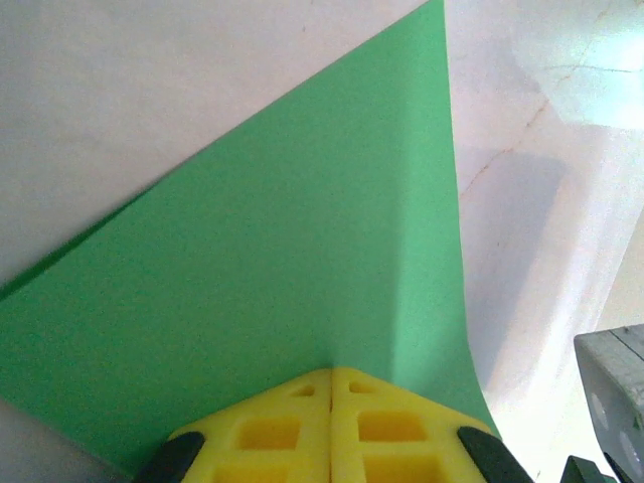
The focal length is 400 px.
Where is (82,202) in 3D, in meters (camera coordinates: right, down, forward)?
(-0.028, -0.004, 0.045)

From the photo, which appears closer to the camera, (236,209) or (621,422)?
(236,209)

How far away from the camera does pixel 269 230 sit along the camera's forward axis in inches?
2.94

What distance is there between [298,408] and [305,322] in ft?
0.070

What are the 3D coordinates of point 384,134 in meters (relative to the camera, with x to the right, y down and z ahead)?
(0.013, -0.022, 0.081)

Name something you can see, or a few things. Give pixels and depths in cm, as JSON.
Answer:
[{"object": "paper", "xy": [282, 222], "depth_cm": 7.6}]

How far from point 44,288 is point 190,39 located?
0.037 m

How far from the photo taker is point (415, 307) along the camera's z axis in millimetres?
117

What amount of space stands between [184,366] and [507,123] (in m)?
0.115

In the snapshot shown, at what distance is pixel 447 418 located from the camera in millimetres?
66

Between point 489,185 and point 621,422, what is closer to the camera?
point 621,422

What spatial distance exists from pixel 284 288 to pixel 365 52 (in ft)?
0.155

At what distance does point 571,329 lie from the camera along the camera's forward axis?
371mm

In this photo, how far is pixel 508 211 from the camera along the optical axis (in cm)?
14.8

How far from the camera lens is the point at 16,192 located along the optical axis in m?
0.040

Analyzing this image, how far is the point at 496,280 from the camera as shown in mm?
163

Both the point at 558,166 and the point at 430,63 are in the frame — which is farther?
the point at 558,166

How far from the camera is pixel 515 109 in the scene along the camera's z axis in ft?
0.409
